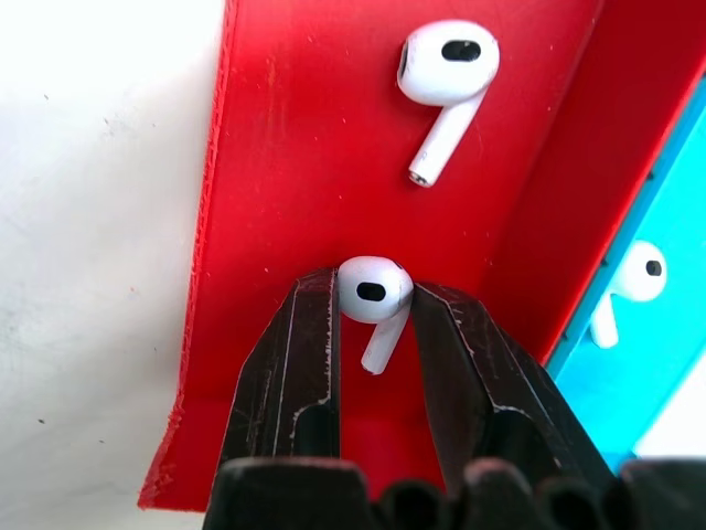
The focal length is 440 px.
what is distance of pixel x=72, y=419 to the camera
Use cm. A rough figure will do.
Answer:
approximately 12cm
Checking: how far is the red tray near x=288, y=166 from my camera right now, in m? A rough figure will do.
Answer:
approximately 0.09m
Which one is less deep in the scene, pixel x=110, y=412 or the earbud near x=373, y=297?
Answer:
the earbud near x=373, y=297
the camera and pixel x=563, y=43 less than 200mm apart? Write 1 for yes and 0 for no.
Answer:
1
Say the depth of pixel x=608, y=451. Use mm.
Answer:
approximately 140mm
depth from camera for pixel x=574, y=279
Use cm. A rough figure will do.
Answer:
approximately 8cm
